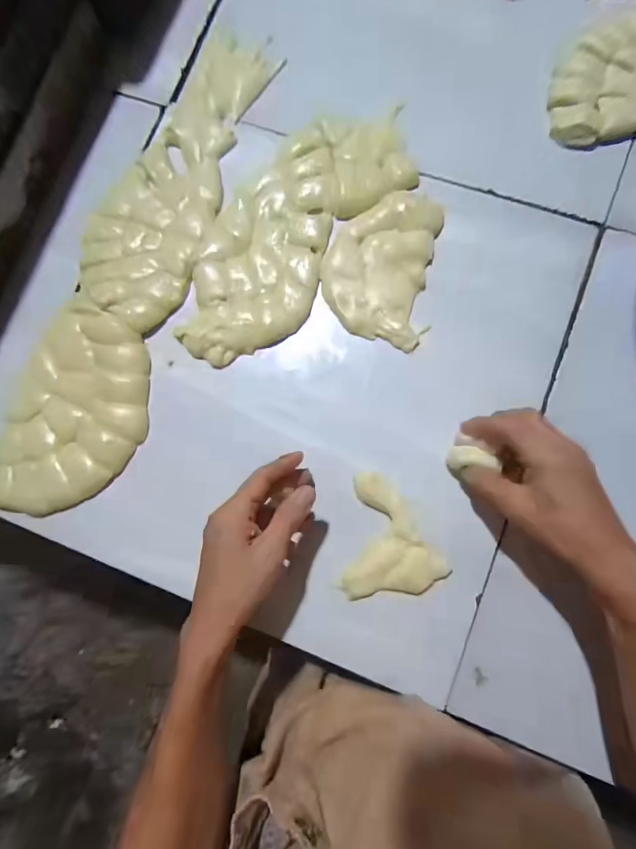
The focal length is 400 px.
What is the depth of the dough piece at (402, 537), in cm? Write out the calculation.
Edges: (366, 472), (366, 598)
Actual span ≈ 11.5 cm
Apparent span = 598 - 472 = 126 px
Depth = focal length × actual span / apparent span = 400 × 11.5 / 126 = 36.5 cm
